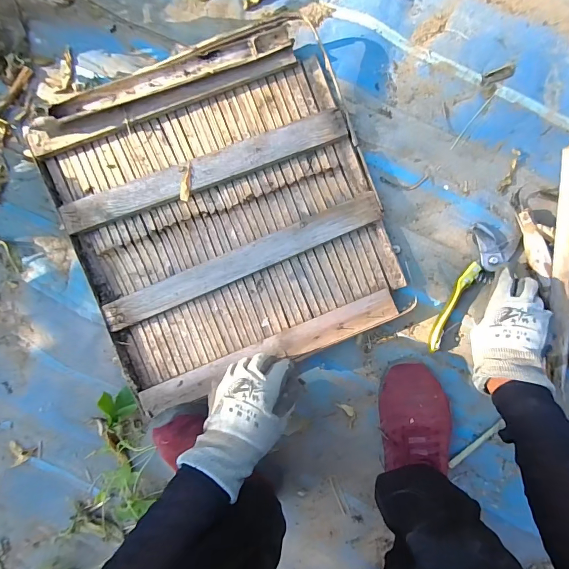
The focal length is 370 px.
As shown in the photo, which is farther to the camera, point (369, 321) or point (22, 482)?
point (22, 482)

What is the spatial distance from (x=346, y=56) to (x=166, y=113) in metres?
0.248

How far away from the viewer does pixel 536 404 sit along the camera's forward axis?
34.9cm

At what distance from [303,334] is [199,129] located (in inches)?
12.05

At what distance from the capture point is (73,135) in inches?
20.50

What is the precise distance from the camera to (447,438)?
0.478 m

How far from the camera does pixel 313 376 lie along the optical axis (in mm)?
527

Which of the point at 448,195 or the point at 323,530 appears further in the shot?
the point at 323,530

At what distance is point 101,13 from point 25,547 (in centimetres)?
80.4

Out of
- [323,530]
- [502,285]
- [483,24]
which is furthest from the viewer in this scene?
[323,530]

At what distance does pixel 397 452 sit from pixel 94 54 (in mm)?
679

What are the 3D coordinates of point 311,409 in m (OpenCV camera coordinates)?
(0.042, 0.186, 0.537)

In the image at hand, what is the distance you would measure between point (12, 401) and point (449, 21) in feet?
2.717

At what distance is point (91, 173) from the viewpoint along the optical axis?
20.83 inches

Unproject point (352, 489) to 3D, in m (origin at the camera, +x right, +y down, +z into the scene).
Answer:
(0.104, 0.309, 0.536)

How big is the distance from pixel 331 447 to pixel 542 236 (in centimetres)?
41.0

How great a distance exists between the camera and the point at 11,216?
0.569m

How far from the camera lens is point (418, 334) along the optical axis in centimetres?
50.9

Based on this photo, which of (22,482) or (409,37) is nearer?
(409,37)

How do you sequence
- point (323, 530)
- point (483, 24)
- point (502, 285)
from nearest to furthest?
point (502, 285), point (483, 24), point (323, 530)

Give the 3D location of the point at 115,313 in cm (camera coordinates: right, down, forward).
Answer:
(-22.5, 4.0, 51.3)

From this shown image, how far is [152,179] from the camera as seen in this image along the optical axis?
507 mm

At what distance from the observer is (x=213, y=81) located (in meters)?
0.486
